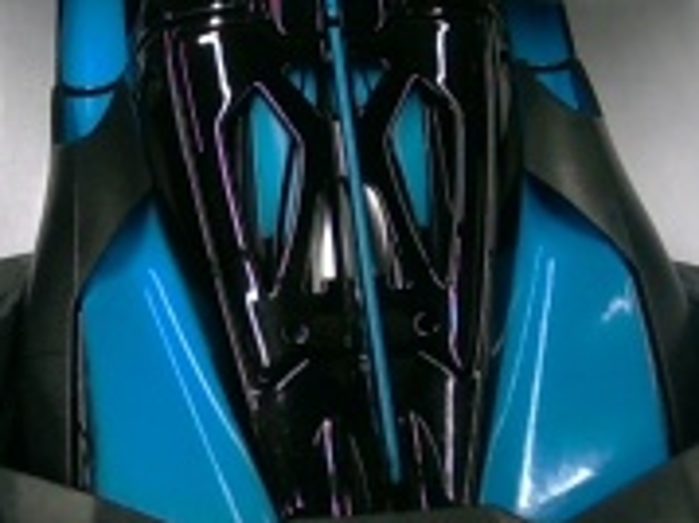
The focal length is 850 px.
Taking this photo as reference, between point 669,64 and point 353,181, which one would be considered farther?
point 669,64

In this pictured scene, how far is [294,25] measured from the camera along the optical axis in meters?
0.084

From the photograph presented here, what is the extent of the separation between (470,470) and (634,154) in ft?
0.236

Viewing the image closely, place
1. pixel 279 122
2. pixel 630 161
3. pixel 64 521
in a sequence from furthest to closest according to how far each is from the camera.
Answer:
pixel 630 161
pixel 279 122
pixel 64 521

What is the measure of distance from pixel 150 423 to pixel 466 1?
5.2 centimetres

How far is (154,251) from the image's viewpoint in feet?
0.250

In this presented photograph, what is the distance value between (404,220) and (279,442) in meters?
0.023

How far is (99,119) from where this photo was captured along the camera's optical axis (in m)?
0.082

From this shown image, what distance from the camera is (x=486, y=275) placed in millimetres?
77

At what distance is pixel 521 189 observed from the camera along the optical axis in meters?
0.083

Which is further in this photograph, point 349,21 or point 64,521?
point 349,21

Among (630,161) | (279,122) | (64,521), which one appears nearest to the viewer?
(64,521)

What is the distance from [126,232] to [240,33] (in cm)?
2.3

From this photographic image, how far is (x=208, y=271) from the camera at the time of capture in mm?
76

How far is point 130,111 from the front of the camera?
0.082m

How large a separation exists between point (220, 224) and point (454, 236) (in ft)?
0.070

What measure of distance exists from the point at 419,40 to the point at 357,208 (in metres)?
0.020

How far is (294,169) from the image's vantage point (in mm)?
79

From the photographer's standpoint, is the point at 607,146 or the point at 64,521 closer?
the point at 64,521

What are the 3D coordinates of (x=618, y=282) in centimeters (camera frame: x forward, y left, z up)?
(7.9, -2.4, -0.2)

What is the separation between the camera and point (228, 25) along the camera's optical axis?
0.273 feet

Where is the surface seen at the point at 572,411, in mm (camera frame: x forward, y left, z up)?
(74, -18, -13)

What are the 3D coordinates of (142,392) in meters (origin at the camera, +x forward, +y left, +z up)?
(0.070, 0.017, -0.011)
